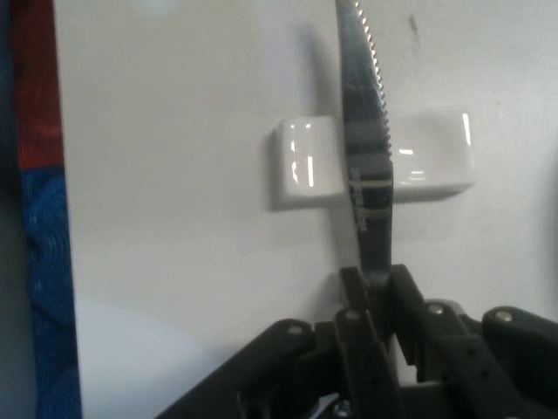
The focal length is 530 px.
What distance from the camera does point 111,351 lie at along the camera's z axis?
0.694ft

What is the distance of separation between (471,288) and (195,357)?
113 mm

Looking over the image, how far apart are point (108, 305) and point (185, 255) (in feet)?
0.119

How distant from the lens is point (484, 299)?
0.692 feet

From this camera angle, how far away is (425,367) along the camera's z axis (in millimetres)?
131

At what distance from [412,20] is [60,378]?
378 millimetres

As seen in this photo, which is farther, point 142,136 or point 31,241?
point 31,241

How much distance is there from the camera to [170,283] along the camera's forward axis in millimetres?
214

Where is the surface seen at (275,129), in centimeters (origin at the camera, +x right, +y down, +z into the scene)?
(-0.2, -3.3, 21.9)

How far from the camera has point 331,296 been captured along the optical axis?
21.2 cm

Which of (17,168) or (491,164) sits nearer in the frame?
(491,164)

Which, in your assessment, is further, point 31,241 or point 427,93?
point 31,241

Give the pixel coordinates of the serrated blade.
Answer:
[364,131]

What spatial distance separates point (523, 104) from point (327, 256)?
0.333 feet

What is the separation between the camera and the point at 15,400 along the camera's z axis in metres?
0.425

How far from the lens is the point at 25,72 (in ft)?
1.462

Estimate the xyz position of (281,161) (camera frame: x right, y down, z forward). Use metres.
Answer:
(0.001, -0.019, 0.205)

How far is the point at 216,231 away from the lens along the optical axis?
215 millimetres
